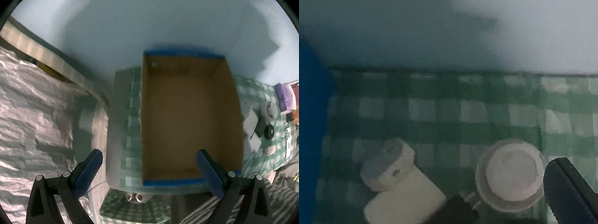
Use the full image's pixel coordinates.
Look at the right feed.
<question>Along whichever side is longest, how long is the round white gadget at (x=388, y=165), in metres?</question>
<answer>Probably 0.070 metres.</answer>
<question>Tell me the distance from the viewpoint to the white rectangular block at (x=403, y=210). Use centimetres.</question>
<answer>It's 33.9 centimetres away.</answer>
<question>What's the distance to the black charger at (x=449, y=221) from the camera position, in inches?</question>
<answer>It's 12.6 inches away.</answer>
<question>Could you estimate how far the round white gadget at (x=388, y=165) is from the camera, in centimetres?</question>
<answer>Roughly 34.7 centimetres from the viewpoint.</answer>
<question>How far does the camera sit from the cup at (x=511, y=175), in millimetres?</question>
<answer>It's 295 millimetres away.</answer>
